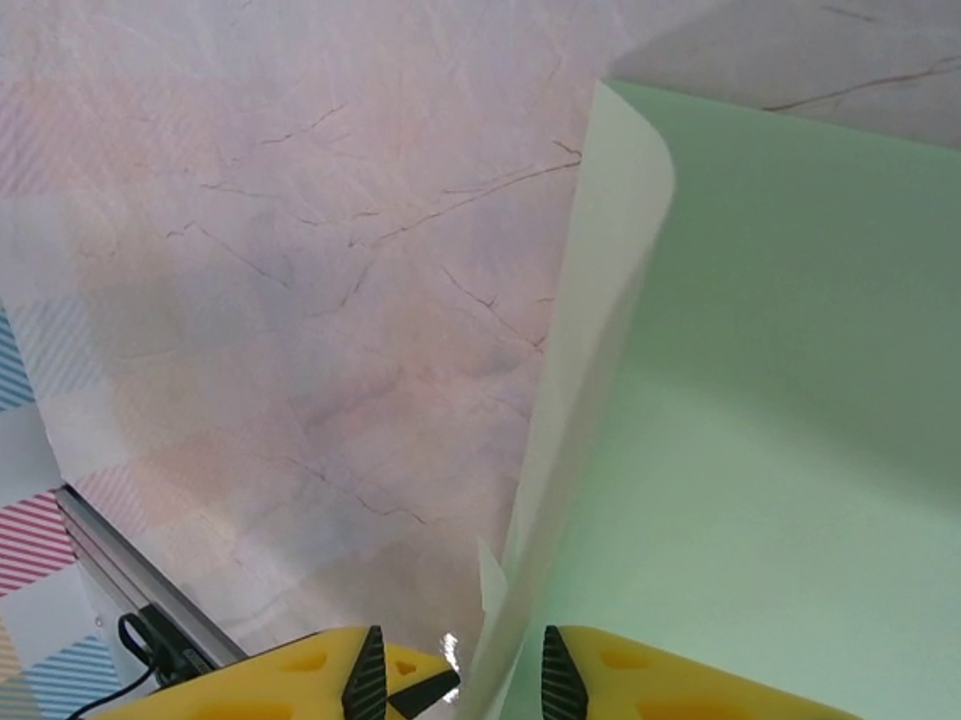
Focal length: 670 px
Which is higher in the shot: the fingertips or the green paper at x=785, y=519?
The green paper at x=785, y=519
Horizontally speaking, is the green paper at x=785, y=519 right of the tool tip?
Yep
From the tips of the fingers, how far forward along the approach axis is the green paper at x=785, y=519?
1.0 inches
